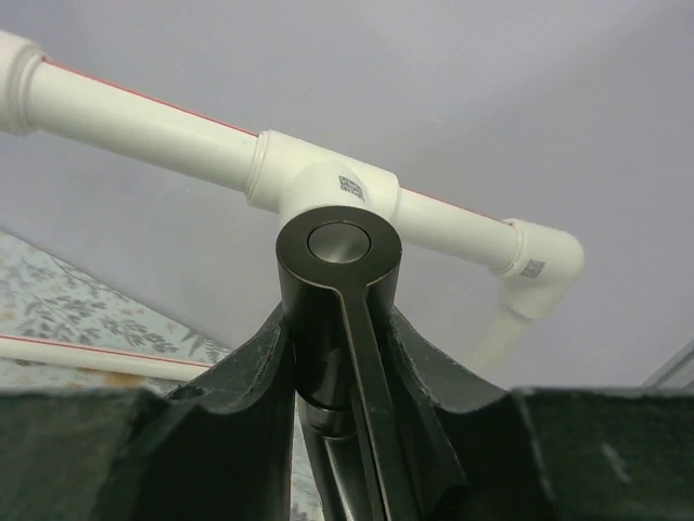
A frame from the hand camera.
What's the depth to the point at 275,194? 7.0 inches
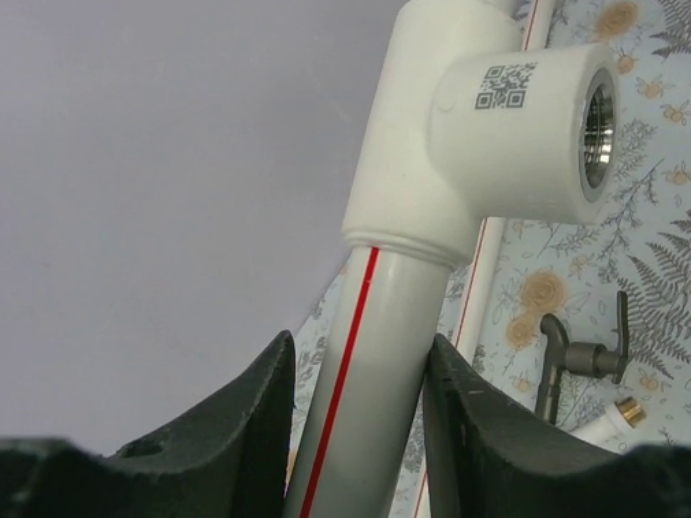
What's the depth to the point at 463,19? 5.1 inches
